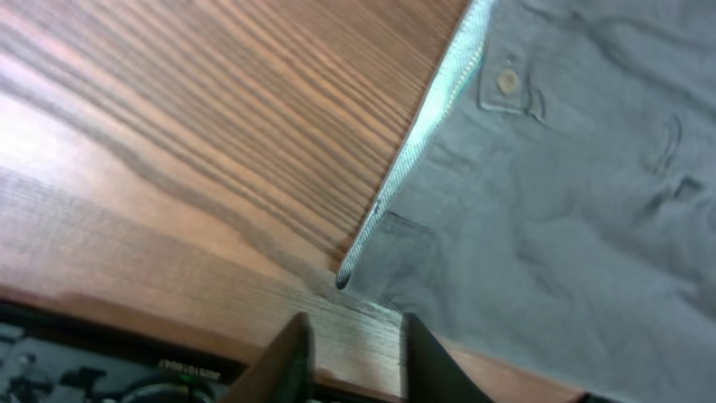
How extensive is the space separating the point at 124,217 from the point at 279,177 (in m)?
0.095

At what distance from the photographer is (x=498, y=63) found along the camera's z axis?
23.9 cm

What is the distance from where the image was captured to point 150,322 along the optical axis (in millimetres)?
254

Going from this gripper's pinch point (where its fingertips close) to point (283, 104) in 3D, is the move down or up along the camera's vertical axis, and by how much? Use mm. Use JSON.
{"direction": "up", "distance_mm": 91}

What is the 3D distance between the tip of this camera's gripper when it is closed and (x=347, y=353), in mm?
247

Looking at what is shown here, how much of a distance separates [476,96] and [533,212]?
0.399ft

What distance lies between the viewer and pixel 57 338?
0.725 feet

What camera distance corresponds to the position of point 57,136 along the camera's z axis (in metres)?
0.191

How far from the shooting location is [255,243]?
9.82 inches

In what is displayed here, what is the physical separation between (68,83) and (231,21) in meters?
0.087

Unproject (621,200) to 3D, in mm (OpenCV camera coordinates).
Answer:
(241, -1, 330)

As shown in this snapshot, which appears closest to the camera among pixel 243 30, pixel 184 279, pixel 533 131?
pixel 243 30

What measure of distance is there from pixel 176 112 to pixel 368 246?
0.157m

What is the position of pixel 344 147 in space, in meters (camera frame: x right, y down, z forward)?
(-0.010, -0.036, 0.236)

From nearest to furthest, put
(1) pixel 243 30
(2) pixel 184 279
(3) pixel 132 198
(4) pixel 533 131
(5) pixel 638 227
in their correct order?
(1) pixel 243 30, (3) pixel 132 198, (2) pixel 184 279, (4) pixel 533 131, (5) pixel 638 227

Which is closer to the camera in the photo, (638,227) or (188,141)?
(188,141)

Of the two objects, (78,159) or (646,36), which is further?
(646,36)

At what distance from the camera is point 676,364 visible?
1.586 feet

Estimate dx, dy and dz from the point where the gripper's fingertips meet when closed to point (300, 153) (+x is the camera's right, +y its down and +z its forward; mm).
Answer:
(-36, -64, 135)

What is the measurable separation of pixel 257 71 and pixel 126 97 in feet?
0.230

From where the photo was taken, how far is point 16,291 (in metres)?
0.220

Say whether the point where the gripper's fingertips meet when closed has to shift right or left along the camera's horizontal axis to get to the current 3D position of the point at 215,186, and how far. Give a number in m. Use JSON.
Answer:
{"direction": "left", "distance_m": 0.088}

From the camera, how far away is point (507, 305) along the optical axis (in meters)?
0.350

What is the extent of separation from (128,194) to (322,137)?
12.0cm

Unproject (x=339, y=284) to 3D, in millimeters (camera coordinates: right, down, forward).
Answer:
(-15, 65, 285)

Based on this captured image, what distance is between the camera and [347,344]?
316 millimetres

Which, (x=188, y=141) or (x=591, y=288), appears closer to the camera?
(x=188, y=141)
